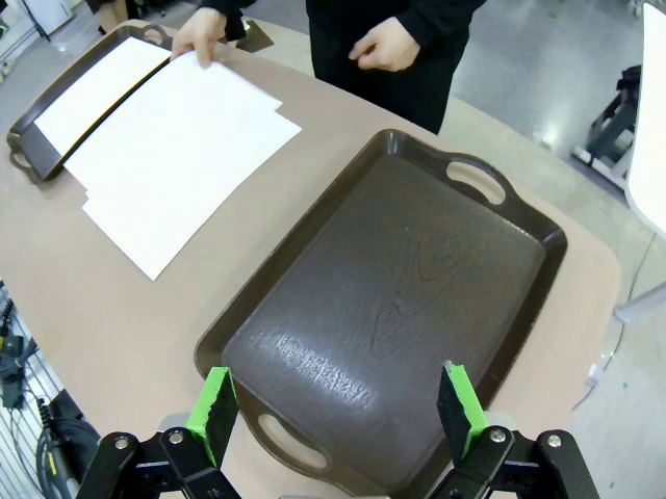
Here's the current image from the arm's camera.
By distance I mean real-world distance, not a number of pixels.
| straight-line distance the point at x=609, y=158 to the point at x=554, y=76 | 53 cm. |
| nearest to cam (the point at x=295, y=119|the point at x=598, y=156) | The point at x=295, y=119. |
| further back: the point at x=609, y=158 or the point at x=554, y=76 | The point at x=554, y=76. |
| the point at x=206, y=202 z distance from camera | 44 cm. |
